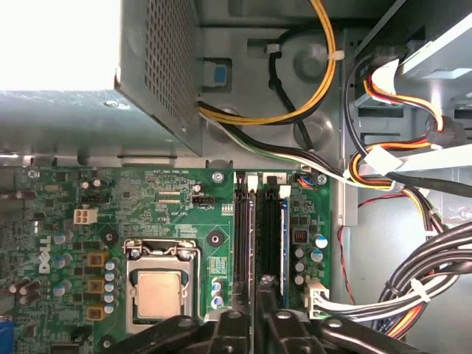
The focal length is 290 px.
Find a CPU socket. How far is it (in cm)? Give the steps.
Pixel: (163, 267)
Endpoints: (126, 286), (200, 283)
Span in the image = √((200 - 126)² + (286 - 283)²) = 74 px
Actual span ≈ 5.0 cm
Depth = focal length × actual span / span in the image = 290 × 5.0 / 74 = 19.6 cm
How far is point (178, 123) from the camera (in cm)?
13.4
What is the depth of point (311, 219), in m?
0.206
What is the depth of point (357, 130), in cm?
21.1
